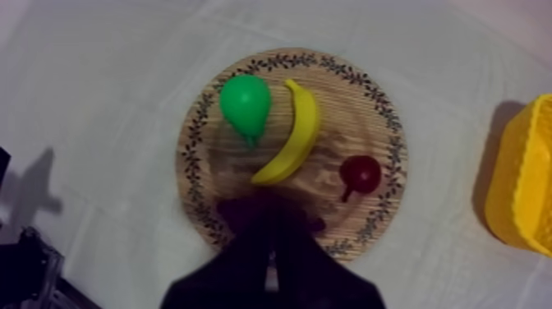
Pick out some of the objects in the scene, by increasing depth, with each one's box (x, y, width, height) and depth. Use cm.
- yellow plastic basket: [485, 95, 67, 162], 29.8 cm
- dark purple object: [217, 190, 109, 44], 36.7 cm
- dark red cherry: [339, 155, 42, 47], 37.2 cm
- yellow banana: [251, 79, 69, 107], 38.7 cm
- round wooden plate: [176, 48, 231, 214], 41.3 cm

